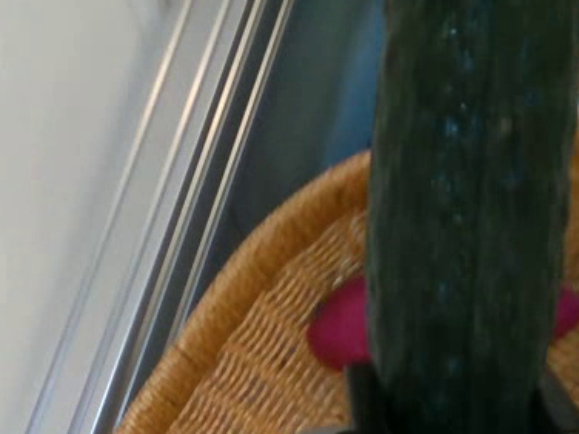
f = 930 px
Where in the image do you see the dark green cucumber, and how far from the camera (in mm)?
470,225, 145mm
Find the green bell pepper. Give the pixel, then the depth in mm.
Green bell pepper not visible
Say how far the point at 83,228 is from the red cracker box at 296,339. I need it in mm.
Red cracker box not visible
